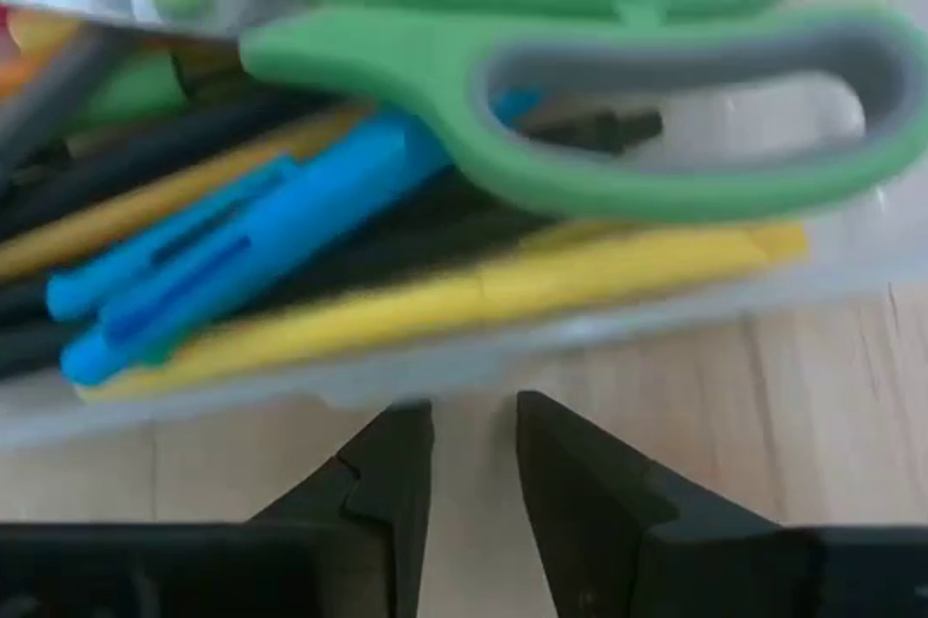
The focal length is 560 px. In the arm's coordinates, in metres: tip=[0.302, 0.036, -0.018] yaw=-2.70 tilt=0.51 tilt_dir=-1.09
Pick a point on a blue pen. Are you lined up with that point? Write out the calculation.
Blue pen: pixel (387, 157)
Spot straight below the gripper: (475, 409)
Error right in the image ≈ -0.015 m
Error up in the image ≈ 0.043 m
Image right, in the arm's axes = (cos(yaw), sin(yaw)) = (cos(-2.70), sin(-2.70)) = (-0.904, -0.427)
Image up, in the arm's axes = (-sin(yaw), cos(yaw)) = (0.427, -0.904)
Move = error right · image right + error up · image up = -0.015 · (-0.904, -0.427) + 0.043 · (0.427, -0.904) = (0.032, -0.032) m
Target = tip + move = (0.302, 0.036) + (0.032, -0.032) = (0.334, 0.004) m
Distance to move = √(0.032² + (-0.032)²) = 0.045 m
Lined up (within 0.02 m)? 0.045 ≥ 0.02, so no
